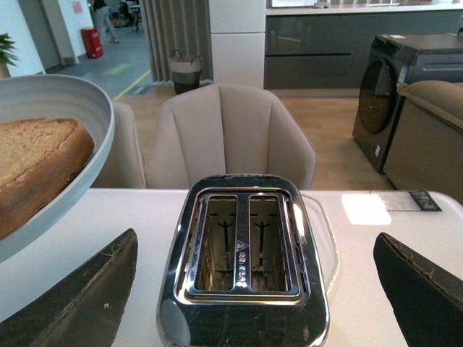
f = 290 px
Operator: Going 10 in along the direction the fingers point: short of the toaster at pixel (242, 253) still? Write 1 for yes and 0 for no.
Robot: 0
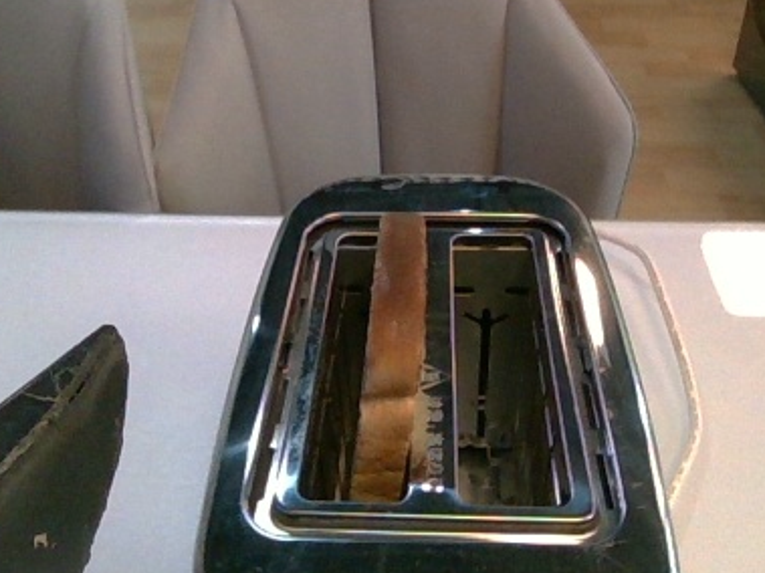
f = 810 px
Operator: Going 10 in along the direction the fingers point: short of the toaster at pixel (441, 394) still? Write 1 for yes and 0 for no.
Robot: 0
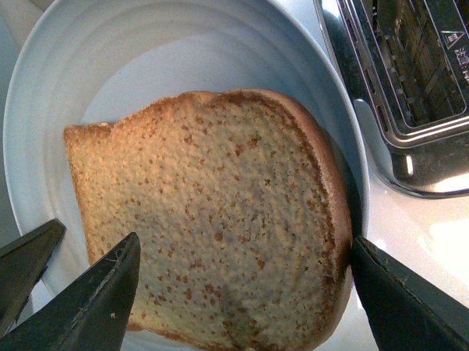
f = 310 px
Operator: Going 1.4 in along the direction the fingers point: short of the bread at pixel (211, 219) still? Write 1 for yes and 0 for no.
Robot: 0
